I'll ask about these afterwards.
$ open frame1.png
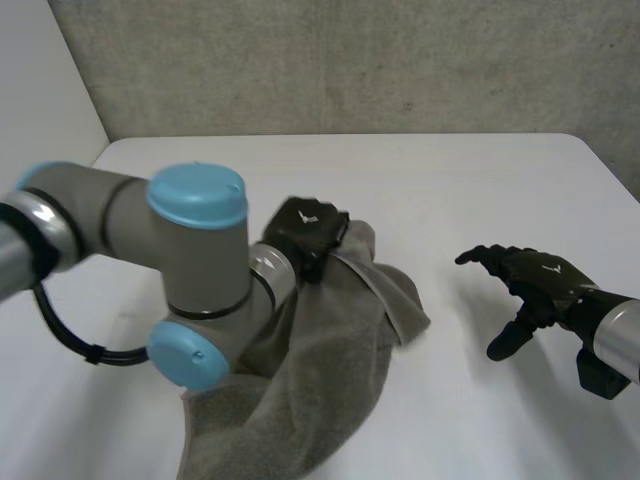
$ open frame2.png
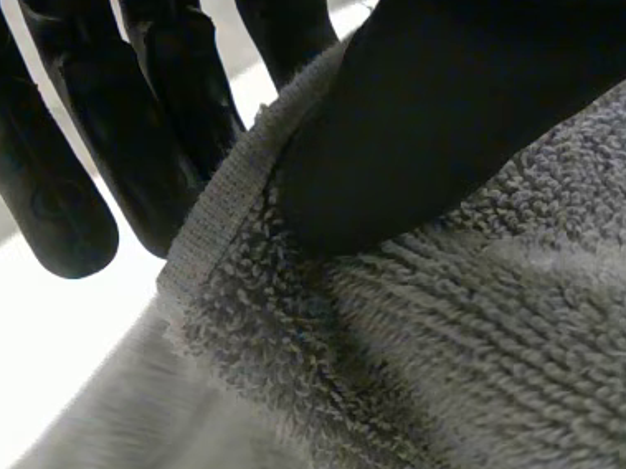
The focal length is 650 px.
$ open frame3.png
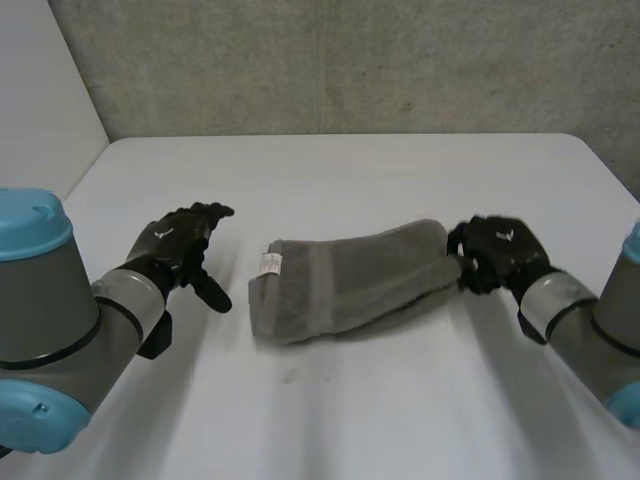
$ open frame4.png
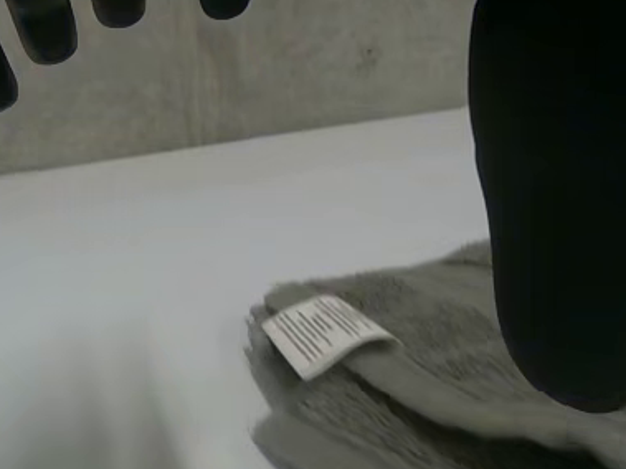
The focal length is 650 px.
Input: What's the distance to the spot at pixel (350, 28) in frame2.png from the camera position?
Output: 772 millimeters
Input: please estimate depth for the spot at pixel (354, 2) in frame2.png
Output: 934 millimeters
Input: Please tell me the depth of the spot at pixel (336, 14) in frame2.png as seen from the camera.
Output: 874 millimeters
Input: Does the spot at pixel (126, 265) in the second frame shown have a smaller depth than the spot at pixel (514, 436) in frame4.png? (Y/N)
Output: N
